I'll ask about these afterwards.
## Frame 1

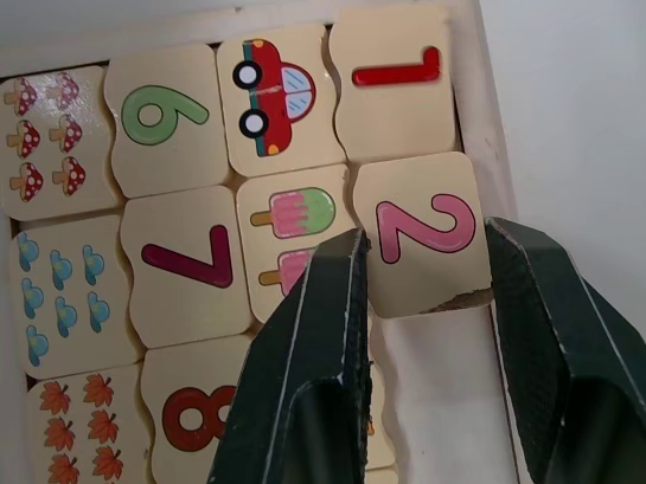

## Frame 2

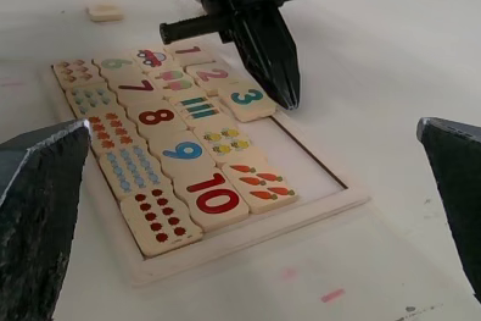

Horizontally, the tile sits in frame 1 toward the left.
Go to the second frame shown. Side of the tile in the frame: left.
